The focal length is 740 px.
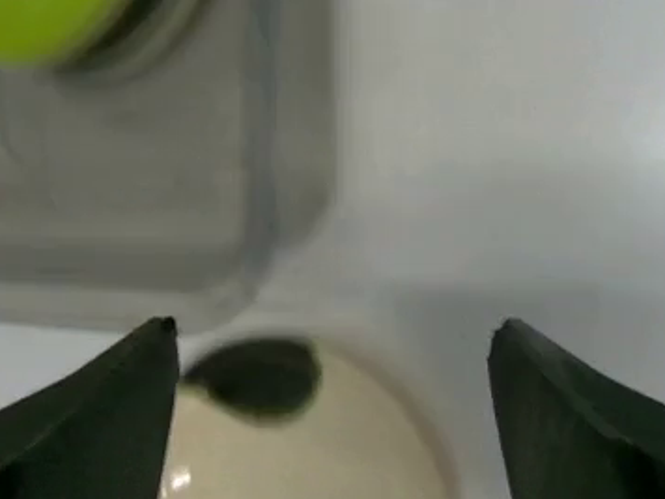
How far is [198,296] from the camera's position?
1.114ft

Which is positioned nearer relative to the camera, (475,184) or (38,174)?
(475,184)

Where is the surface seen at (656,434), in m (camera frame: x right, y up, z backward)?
(0.038, -0.022, -0.086)

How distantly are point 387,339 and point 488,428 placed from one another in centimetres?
5.2

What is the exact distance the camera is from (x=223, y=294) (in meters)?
0.33

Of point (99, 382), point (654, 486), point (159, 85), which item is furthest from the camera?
point (159, 85)

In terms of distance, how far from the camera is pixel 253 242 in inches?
12.73

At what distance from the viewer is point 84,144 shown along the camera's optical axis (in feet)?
1.21

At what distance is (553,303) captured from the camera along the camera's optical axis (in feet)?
0.86

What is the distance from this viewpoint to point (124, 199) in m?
0.36

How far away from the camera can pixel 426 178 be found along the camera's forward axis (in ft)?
0.93

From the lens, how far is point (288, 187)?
12.33 inches

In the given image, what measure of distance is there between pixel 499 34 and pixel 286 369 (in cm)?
16.0

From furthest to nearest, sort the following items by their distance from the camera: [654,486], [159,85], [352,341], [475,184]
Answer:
[159,85]
[352,341]
[475,184]
[654,486]

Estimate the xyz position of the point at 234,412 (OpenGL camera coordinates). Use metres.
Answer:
(-0.043, -0.072, -0.330)

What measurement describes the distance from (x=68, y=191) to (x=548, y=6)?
0.25 metres

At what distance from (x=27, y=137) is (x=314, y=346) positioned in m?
0.20

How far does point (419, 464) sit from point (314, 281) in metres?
0.08

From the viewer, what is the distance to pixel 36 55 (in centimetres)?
29.9

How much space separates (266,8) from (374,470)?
0.20 metres

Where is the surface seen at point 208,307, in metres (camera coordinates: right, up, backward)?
(-0.056, -0.026, -0.337)

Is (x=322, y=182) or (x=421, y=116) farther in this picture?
(x=322, y=182)

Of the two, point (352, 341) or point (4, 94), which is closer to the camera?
point (352, 341)
